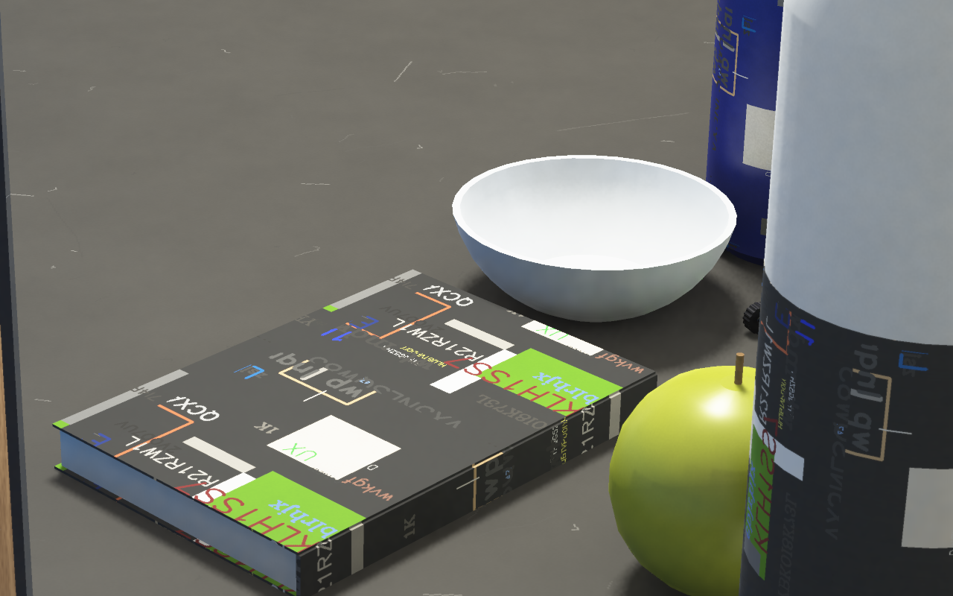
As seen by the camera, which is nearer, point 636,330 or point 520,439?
point 520,439

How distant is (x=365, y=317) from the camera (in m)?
1.02

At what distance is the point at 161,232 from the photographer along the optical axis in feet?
3.71

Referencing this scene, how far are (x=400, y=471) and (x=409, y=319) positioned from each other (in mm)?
116

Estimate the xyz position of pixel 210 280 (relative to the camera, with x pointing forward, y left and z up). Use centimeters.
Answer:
(109.1, 10.6, 0.7)

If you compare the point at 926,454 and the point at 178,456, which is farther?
the point at 178,456

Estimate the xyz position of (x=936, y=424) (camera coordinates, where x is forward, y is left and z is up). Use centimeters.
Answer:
(71.5, -12.0, -3.3)

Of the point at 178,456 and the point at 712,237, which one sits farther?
the point at 712,237

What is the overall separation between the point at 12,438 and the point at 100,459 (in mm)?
1077

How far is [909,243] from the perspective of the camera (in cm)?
69.5

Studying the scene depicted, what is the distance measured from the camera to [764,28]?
3.506ft

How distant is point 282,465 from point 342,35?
0.47 metres

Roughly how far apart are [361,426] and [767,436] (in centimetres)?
23.0

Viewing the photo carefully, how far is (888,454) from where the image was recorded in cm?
72.1

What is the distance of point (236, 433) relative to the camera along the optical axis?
3.084 ft

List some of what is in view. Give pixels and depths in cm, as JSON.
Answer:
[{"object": "bowl", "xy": [593, 232], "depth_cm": 111.7}]

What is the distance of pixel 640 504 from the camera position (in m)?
0.85

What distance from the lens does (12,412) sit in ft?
6.50
